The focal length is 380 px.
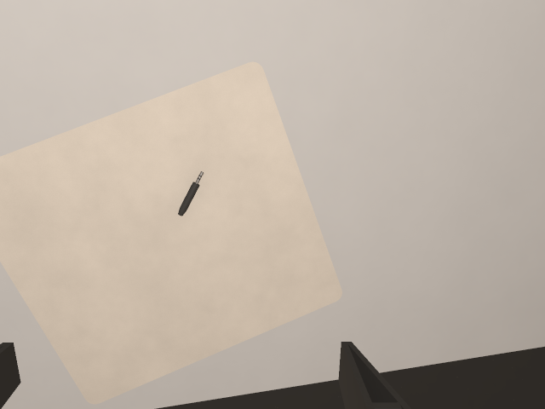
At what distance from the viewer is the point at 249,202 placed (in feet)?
1.38

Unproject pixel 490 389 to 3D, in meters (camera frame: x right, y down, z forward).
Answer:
(0.896, 0.762, 1.576)

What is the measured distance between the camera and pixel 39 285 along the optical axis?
0.40 meters

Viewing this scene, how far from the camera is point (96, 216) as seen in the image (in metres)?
0.40

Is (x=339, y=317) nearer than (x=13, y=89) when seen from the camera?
No

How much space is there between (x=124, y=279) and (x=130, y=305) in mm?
31

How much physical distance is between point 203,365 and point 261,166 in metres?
0.24

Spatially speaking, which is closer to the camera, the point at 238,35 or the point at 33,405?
the point at 238,35

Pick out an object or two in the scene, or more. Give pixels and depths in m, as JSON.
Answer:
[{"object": "plug", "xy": [190, 195], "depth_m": 0.400}]

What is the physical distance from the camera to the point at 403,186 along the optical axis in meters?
0.44

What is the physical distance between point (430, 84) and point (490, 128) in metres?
0.09

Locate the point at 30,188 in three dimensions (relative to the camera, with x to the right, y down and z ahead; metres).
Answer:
(-0.241, -0.016, 0.381)

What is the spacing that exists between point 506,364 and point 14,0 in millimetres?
1892

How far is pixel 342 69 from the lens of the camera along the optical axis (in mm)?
404

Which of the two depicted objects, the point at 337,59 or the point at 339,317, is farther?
the point at 339,317

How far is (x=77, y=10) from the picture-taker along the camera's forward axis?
0.35 m

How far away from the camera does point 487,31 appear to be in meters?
0.42

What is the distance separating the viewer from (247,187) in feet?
1.36
